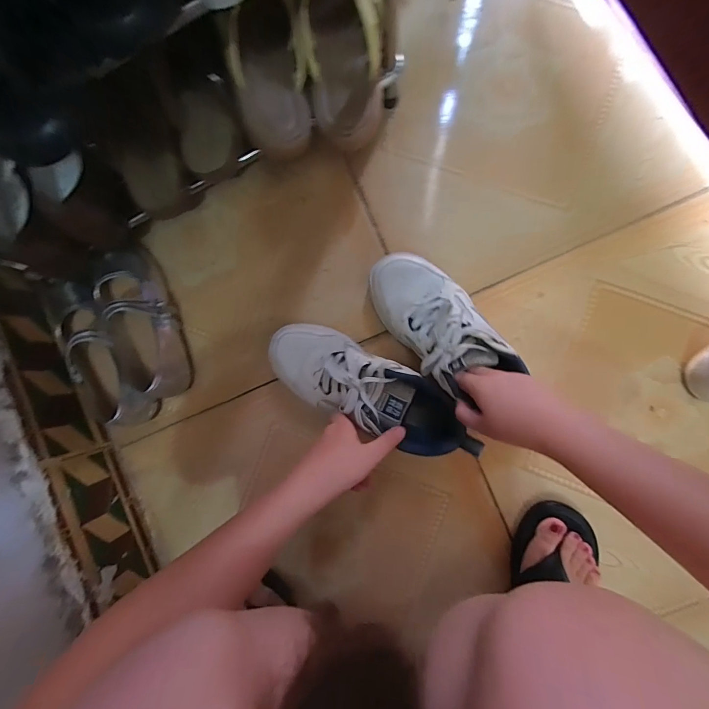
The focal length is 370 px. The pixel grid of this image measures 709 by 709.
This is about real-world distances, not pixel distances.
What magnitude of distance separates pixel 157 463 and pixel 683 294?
0.782m

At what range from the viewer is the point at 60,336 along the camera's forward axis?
0.521 metres

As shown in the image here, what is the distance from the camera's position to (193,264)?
0.544m

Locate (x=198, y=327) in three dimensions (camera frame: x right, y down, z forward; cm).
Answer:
(-23.7, -4.1, 55.5)

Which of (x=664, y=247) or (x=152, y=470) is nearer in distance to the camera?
(x=664, y=247)

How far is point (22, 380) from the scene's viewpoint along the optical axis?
462mm

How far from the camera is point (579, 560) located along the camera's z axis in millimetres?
455

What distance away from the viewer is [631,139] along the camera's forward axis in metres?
0.487

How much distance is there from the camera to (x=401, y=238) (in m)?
0.538

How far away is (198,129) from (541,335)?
20.38 inches

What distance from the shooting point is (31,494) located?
1.401 feet

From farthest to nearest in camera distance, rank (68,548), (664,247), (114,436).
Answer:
(114,436) > (664,247) > (68,548)

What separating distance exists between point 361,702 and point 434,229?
0.520 m

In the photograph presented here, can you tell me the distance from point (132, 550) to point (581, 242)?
0.750 metres

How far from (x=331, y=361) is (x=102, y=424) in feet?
1.191

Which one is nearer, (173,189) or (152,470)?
(173,189)

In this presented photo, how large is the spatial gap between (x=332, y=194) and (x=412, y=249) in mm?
141

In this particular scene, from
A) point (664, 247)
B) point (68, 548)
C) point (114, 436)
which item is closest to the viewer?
point (68, 548)

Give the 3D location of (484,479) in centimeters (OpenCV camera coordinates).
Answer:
(18.2, 17.4, 51.0)

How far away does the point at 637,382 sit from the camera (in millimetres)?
488

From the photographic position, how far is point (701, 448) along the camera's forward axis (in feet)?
1.557

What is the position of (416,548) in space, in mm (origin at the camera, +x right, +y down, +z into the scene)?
(87, 272, 513)

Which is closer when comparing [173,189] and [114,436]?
[173,189]
